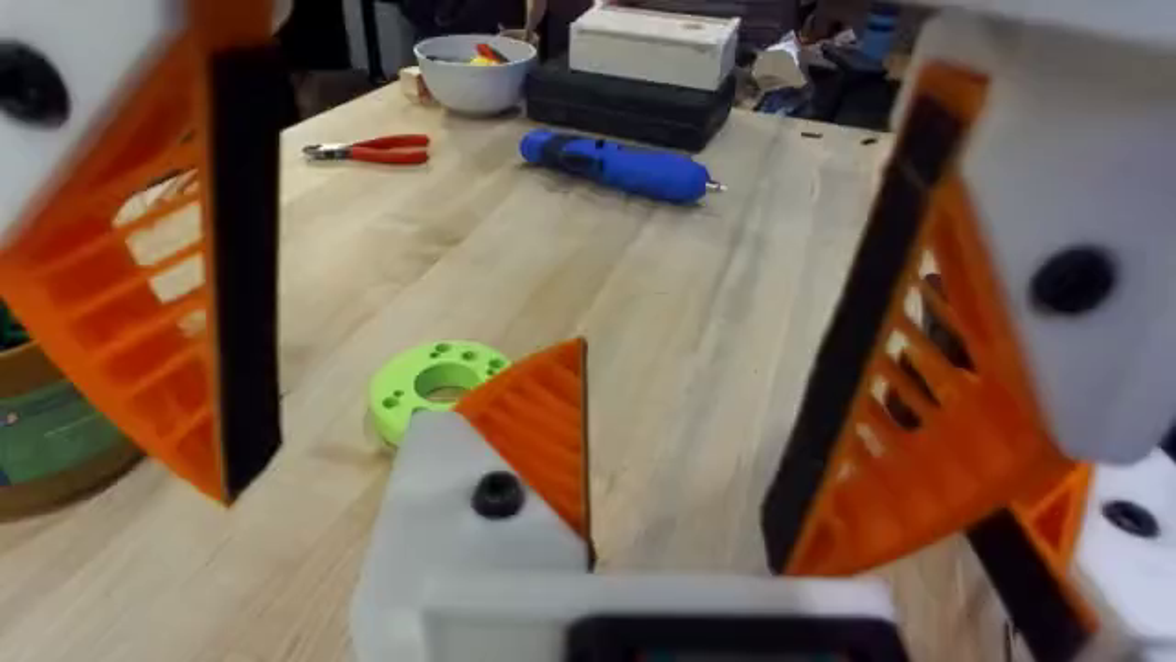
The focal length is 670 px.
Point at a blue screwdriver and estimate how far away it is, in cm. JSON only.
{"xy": [616, 166], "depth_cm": 66.7}
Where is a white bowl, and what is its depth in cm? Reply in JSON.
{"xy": [474, 74], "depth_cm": 79.0}
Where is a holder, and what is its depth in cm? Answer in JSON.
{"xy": [399, 388], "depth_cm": 39.4}
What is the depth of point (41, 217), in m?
0.114
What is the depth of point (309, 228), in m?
0.593
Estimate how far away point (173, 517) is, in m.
0.339
